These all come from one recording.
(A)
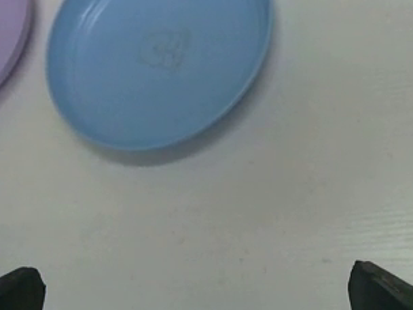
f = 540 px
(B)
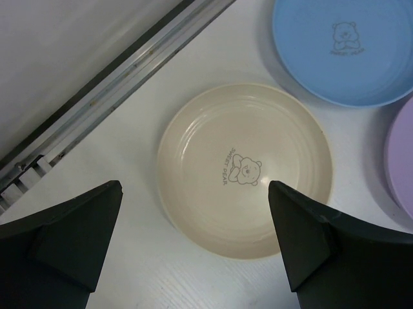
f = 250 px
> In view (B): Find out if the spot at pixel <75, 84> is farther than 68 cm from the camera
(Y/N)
N
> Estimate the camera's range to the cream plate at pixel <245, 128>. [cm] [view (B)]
30.4 cm
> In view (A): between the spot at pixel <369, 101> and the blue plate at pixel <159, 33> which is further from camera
The blue plate at pixel <159, 33>
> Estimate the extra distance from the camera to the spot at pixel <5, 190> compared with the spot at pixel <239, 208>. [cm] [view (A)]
8.2 cm
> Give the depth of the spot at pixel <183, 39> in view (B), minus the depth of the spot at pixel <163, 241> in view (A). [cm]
-8.2 cm
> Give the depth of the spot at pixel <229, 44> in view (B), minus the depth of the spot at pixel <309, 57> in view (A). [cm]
-9.8 cm
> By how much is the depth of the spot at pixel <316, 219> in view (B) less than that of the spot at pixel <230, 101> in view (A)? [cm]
32.4 cm
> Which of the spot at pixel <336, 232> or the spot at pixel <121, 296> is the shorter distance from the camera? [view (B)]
The spot at pixel <336, 232>
